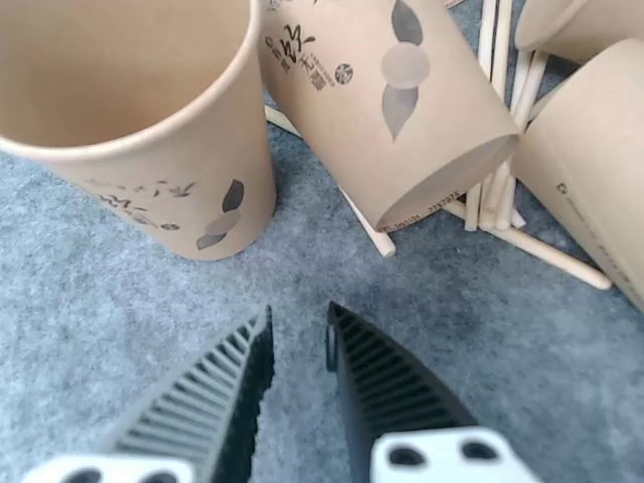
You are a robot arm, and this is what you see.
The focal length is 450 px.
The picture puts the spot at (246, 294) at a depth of 16 centimetres.
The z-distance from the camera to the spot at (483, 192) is 16 centimetres.
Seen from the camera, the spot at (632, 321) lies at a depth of 15 centimetres.
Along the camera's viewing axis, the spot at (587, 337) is 15 centimetres out.
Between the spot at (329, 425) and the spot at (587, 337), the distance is 9 centimetres.
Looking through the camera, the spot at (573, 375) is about 14 centimetres away.
